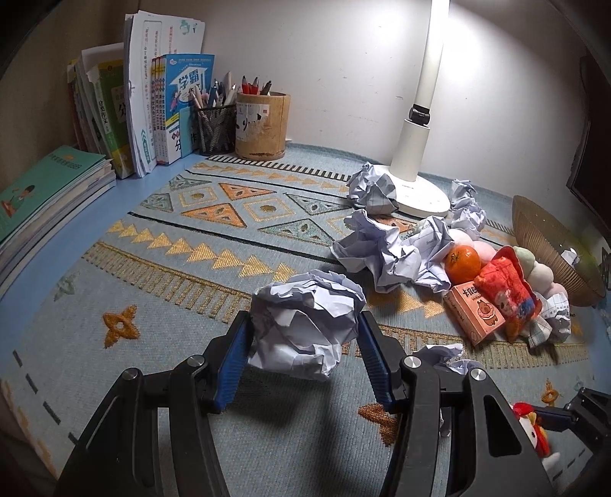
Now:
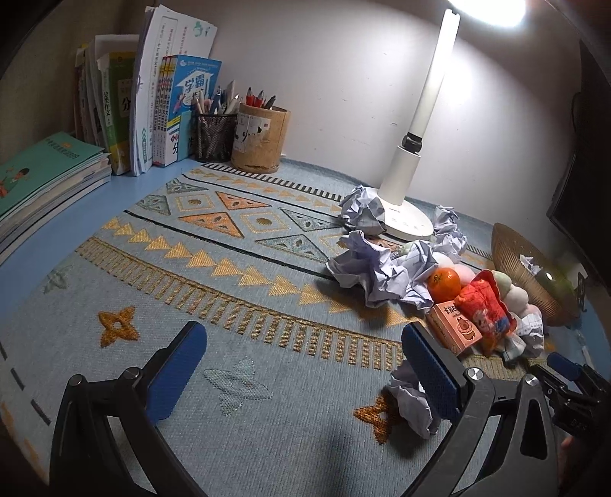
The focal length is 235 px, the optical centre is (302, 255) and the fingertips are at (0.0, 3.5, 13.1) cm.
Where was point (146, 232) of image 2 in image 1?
[149, 231]
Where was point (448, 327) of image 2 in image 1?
[467, 311]
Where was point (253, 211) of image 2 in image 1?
[257, 199]
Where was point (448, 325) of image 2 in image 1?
[467, 310]
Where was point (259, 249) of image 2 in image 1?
[262, 238]
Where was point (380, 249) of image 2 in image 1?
[386, 229]
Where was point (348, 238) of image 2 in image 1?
[351, 218]
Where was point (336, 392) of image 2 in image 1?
[340, 388]
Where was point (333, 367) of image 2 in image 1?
[337, 360]
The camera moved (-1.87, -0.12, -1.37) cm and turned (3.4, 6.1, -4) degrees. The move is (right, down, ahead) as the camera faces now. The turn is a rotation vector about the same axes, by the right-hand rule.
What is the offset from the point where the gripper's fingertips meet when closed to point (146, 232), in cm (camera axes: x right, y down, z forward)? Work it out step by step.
Match in image 1: (149, 231)
Lens distortion: noticeable, but triangulation still works here
With the camera's turn undone = (149, 231) rotated by (-3.4, -6.1, 4) degrees = (113, 231)
Disparity in x = 113 − 146 = -33 px
Pixels from centre = 113 − 302 = -189 px
Depth = (focal length × move right − pixels from centre × move ahead) ÷ disparity = (235 × (-1.87) − (-189) × (-1.37)) ÷ (-33) = (-439.45 − 258.93) ÷ (-33) = -698.38 ÷ (-33) = 21.2 cm
Right of the camera ≈ -16.8 cm
Down from the camera ≈ -2.5 cm
From the fingertips = (right, down, depth) − fingertips = (-16.8, -2.5, 21.2) − (0.0, 3.5, 13.1) = (-16.8, -6.0, 8.1) cm
Between the fingers? no
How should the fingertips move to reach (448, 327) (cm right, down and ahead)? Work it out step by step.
Match in image 1: (467, 311)
Lens distortion: too large to triangulate
Estimated depth ≈ 18.2 cm
Right of the camera ≈ 13.6 cm
Down from the camera ≈ 6.7 cm
From the fingertips = (right, down, depth) − fingertips = (13.6, 6.7, 18.2) − (0.0, 3.5, 13.1) = (13.6, 3.2, 5.1) cm
Between the fingers? no
